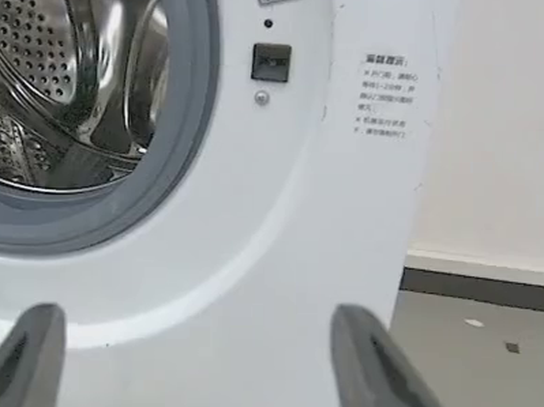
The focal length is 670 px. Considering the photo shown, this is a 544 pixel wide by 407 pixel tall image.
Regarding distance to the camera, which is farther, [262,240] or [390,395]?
[262,240]

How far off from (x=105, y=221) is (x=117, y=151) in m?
0.419

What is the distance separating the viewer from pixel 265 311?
48.3 cm

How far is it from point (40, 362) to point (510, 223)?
3.196ft

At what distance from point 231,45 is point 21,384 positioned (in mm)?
354

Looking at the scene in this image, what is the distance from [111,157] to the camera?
87.9 centimetres

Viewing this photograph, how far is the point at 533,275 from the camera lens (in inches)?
40.11

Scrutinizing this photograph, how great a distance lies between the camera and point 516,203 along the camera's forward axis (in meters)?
0.980

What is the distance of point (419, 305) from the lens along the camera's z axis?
105.0cm

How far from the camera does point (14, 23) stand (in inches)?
31.10

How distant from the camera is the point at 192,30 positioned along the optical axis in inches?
16.34

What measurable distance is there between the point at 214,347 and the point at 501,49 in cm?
58.4

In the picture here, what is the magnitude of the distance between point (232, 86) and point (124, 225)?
0.133 m

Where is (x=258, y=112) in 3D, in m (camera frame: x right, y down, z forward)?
(-0.009, -0.057, 0.436)

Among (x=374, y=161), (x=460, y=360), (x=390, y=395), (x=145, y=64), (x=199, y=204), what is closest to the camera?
(x=390, y=395)

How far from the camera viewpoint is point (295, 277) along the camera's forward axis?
1.528ft

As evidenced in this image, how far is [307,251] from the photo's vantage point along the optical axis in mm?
454

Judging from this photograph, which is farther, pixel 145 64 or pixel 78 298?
pixel 145 64

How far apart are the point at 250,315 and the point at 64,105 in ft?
1.641

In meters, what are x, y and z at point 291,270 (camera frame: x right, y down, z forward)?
(0.013, 0.046, 0.462)

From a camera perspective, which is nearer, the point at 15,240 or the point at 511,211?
the point at 15,240

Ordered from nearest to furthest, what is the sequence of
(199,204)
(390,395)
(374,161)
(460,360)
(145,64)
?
(390,395), (374,161), (199,204), (145,64), (460,360)

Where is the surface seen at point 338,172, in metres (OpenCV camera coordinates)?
(0.040, -0.018, 0.424)
